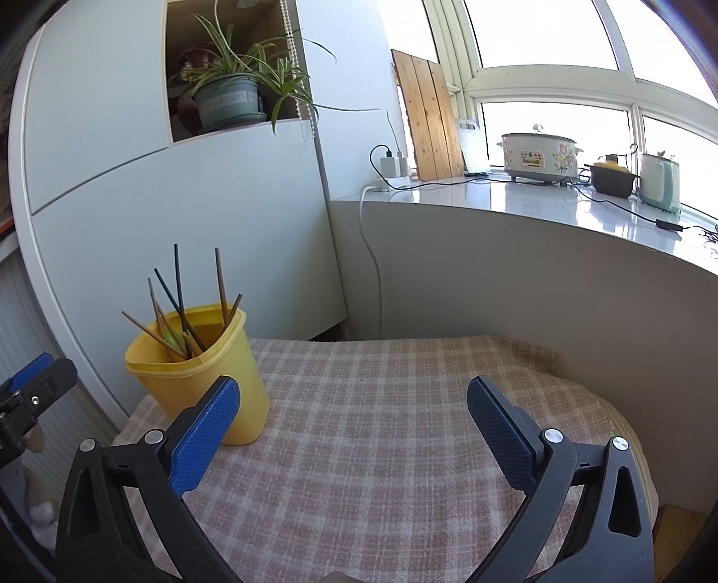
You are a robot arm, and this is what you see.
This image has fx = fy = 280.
Which is farther from the spot the photo was taken from, the spot at (492, 211) or the spot at (299, 490)?
The spot at (492, 211)
Is the spot at (270, 65) set back farther from the camera than the spot at (249, 288)? Reply YES or NO.
NO
The spot at (380, 167) and the spot at (428, 257): which of them is farther from the lens?
The spot at (380, 167)
Please verify whether the lens is less than 200mm from the spot at (351, 161). Reply YES or NO.
NO
